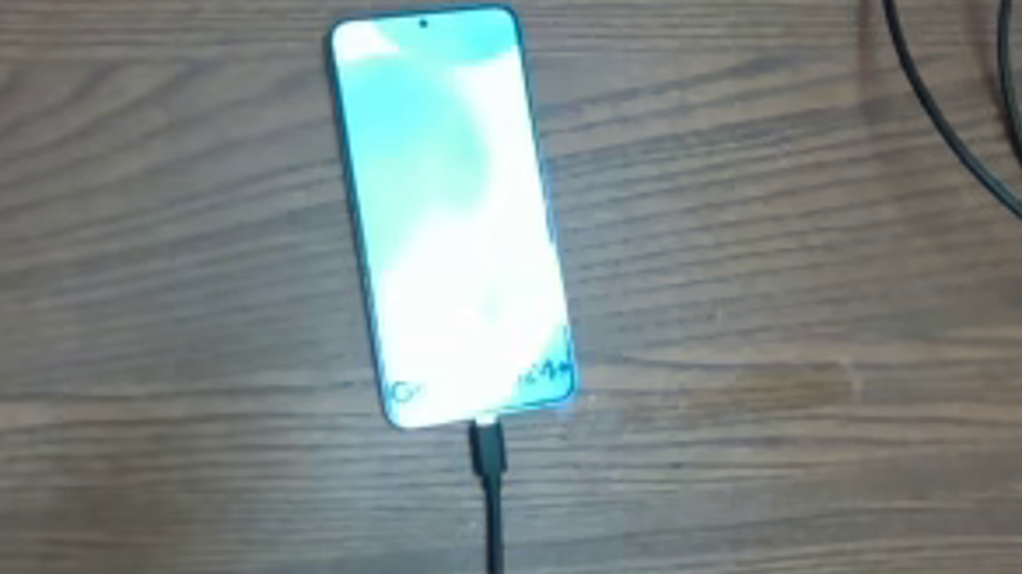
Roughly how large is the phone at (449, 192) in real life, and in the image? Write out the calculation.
Physical size ≈ 15.8 cm
Edges: (421, 11), (484, 416)
Apparent size = √((484 - 421)² + (416 - 11)²) = 410 px
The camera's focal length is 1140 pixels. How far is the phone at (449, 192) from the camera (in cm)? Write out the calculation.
Depth = focal length · physical size / apparent size = 1140 · 15.8 / 410 = 43.9 cm
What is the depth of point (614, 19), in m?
0.461
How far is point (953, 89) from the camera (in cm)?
49.0
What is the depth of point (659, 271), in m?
0.464
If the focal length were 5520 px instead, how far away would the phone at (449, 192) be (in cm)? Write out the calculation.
Depth = focal length · physical size / apparent size = 5520 · 15.8 / 410 = 212.7 cm
